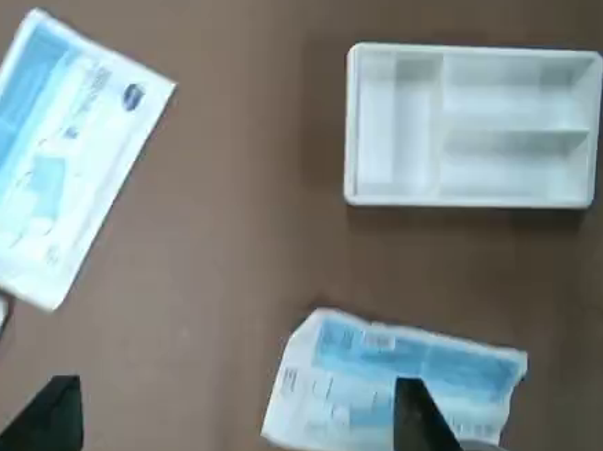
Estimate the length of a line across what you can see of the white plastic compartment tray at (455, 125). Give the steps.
True size ≈ 23.4 cm
Opposite edges: (347, 123), (598, 130)
Apparent size = √((598 - 347)² + (130 - 123)²) = 251 px
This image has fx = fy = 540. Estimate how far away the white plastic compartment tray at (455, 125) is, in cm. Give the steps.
Depth = focal length · true size / apparent size = 540 · 23.4 / 251 = 50.3 cm
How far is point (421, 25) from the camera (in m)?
0.510
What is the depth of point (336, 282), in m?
0.527
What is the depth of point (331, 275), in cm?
52.6
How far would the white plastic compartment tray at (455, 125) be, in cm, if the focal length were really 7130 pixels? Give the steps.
Depth = focal length · true size / apparent size = 7130 · 23.4 / 251 = 664.7 cm
